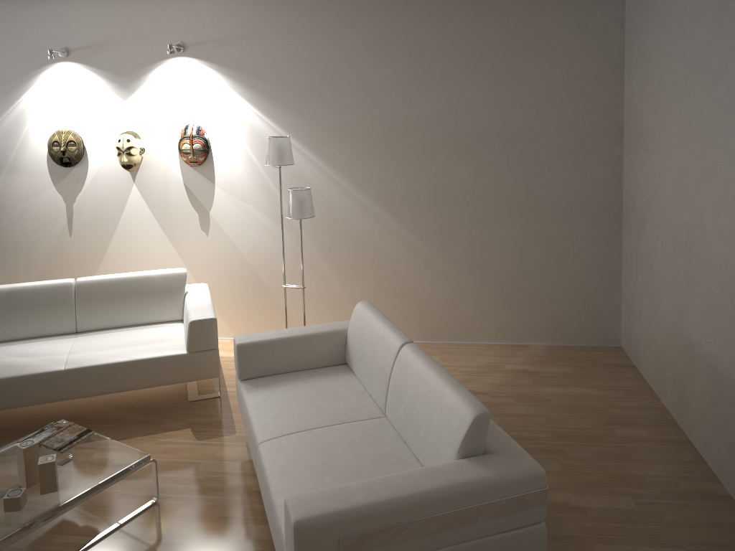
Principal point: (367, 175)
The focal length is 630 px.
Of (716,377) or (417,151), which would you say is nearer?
(716,377)

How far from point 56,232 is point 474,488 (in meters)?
4.34

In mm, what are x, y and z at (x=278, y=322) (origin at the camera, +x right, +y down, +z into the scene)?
(-716, 1192, 5075)

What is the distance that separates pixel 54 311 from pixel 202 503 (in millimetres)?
1894

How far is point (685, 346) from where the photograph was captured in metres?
3.45

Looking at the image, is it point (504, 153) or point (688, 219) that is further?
point (504, 153)

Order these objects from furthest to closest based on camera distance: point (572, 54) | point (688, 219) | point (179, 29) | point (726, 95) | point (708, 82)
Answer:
point (179, 29) > point (572, 54) > point (688, 219) > point (708, 82) > point (726, 95)

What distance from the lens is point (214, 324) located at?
389 cm

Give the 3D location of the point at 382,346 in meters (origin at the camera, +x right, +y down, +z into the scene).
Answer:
(0.07, 0.85, 3.10)

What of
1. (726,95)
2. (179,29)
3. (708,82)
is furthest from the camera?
(179,29)

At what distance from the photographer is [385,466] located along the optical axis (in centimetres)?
252

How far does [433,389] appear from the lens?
254cm

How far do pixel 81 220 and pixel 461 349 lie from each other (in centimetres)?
325

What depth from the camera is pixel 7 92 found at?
516cm

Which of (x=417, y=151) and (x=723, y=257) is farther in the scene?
(x=417, y=151)

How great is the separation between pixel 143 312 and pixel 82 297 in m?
0.41

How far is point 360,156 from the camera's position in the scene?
15.9 ft

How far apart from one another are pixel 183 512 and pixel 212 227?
2.47 metres

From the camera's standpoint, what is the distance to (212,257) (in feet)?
16.7

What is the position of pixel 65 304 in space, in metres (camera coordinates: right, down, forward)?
(-2.02, 0.87, 4.21)

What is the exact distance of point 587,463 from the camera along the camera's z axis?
10.5ft

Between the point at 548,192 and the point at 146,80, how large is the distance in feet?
10.7

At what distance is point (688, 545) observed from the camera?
260cm
